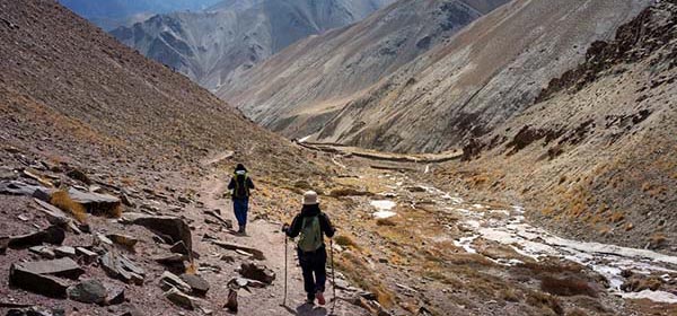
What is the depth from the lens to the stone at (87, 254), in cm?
865.6
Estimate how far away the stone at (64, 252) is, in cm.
841.4
